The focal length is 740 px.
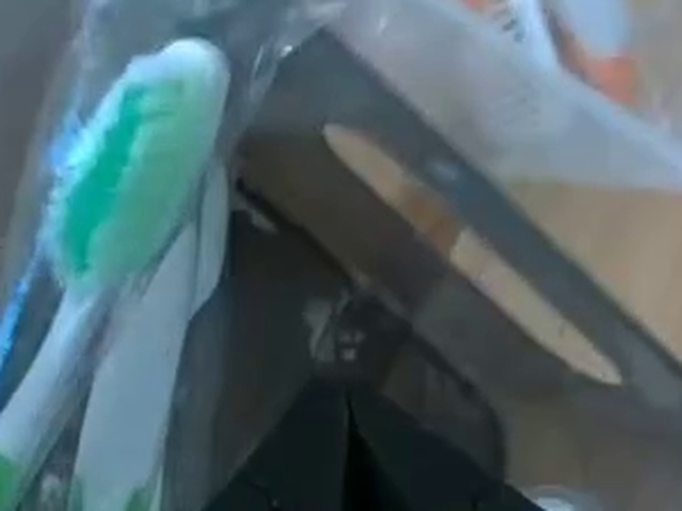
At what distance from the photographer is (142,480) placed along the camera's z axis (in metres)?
0.145

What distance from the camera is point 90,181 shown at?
12.8cm

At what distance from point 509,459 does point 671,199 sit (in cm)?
7.4

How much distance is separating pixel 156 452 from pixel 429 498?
0.300 ft

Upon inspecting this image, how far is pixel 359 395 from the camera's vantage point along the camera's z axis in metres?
0.098

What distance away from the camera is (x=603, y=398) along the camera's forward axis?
0.183 m

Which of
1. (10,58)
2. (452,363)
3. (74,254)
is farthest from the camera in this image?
(452,363)

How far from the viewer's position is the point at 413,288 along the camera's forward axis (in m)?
0.174

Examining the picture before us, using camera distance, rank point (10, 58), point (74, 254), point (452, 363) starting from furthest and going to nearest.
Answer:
1. point (452, 363)
2. point (10, 58)
3. point (74, 254)

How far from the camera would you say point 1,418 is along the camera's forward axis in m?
0.135

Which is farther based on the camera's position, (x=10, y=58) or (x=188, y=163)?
(x=10, y=58)

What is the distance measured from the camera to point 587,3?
0.178 m

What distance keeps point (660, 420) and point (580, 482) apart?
0.082 ft

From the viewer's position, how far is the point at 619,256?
0.605 ft

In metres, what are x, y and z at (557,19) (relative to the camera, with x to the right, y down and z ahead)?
(0.049, -0.054, 0.178)

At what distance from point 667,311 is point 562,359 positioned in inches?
1.15

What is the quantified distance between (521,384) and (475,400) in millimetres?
12

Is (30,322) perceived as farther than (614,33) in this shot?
No

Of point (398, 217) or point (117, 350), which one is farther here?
point (398, 217)

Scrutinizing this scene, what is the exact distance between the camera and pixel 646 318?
186 mm

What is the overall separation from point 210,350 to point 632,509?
111mm

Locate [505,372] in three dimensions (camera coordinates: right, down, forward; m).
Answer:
(0.039, 0.028, 0.178)

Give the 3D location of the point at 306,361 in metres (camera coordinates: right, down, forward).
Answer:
(-0.008, 0.024, 0.169)
